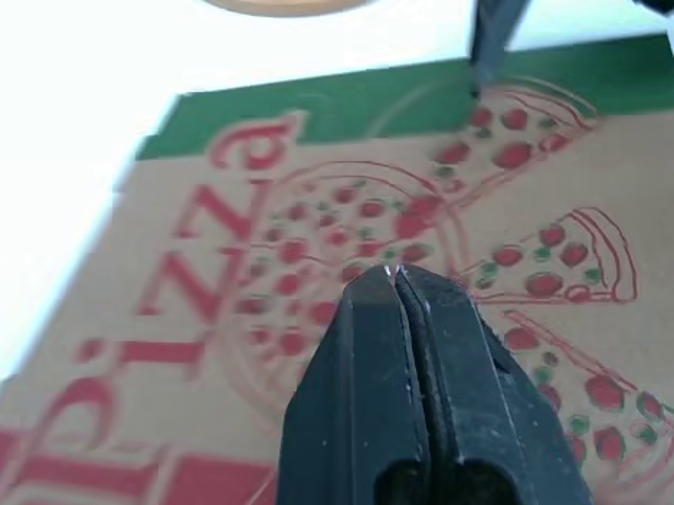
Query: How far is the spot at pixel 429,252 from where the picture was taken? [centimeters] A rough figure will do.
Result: 17 cm
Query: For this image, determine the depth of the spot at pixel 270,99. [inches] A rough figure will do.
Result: 10 in
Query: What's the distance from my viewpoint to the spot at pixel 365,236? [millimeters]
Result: 178 mm
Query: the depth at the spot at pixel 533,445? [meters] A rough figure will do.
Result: 0.06 m
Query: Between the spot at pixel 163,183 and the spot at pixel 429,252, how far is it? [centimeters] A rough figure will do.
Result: 12 cm
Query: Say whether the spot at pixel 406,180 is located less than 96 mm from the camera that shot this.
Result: Nope
